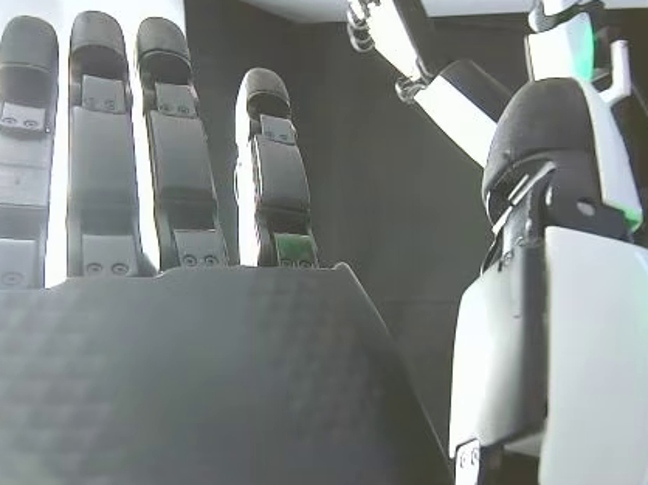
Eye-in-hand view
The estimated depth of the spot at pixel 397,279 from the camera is 106.0 cm.
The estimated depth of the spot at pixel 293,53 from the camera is 100.1 cm.
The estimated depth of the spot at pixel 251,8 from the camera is 85.4 cm.
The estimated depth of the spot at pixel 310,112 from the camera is 102.8 cm.
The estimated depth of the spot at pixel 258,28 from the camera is 87.9 cm.
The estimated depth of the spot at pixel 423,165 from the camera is 99.2 cm.
